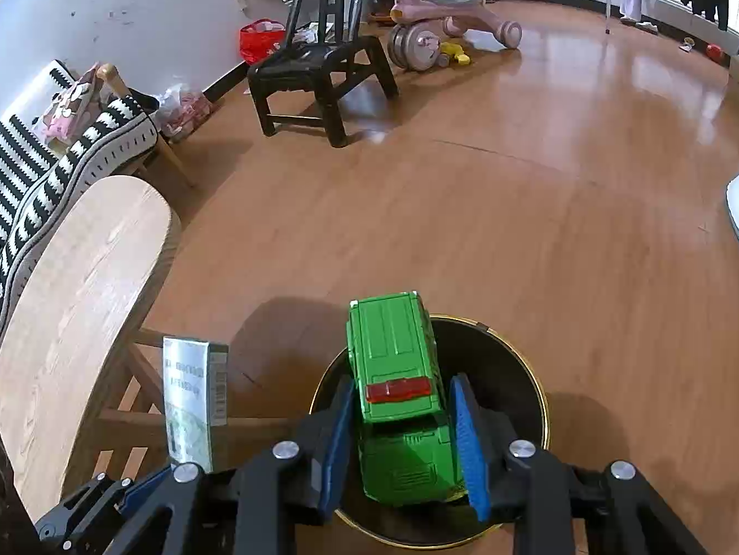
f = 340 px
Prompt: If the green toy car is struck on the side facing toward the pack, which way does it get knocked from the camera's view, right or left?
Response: Right.

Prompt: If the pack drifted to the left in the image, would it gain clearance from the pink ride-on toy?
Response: Yes.

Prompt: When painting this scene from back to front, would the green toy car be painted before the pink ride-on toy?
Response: No.

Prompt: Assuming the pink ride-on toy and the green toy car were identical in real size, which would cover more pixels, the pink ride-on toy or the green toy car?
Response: The green toy car.

